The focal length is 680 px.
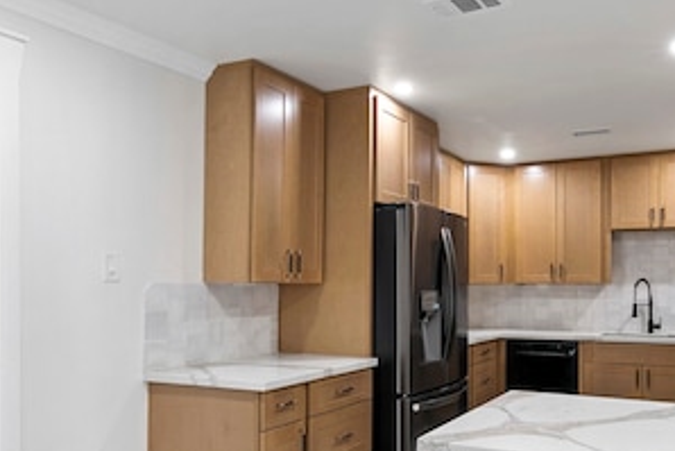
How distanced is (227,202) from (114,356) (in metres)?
0.88

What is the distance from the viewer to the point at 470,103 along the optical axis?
3.87 meters

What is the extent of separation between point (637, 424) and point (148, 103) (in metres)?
2.40

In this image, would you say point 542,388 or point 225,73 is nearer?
point 225,73

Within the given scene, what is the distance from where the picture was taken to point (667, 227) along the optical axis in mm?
4831

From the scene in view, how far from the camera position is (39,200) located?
264cm

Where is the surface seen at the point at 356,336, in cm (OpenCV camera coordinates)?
(11, 60, 356)

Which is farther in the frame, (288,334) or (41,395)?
(288,334)

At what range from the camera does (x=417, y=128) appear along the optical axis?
4072mm

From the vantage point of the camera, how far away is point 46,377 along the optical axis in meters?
2.61

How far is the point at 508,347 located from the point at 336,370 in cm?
236

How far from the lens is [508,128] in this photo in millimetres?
4386

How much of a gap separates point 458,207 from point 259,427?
121 inches

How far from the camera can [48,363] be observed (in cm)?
262

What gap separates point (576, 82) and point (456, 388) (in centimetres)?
183

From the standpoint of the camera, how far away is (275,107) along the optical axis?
3.41 meters

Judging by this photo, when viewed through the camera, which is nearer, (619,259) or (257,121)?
(257,121)

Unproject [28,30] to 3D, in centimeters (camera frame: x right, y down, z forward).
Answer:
(-112, -70, 267)

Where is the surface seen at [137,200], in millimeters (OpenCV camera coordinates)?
(-852, -96, 3031)

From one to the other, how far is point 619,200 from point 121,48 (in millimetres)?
3702

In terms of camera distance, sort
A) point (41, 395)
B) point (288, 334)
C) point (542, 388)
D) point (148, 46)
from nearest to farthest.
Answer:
1. point (41, 395)
2. point (148, 46)
3. point (288, 334)
4. point (542, 388)

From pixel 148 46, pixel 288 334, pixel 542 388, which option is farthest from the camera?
pixel 542 388

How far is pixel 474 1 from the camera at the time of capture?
2538mm
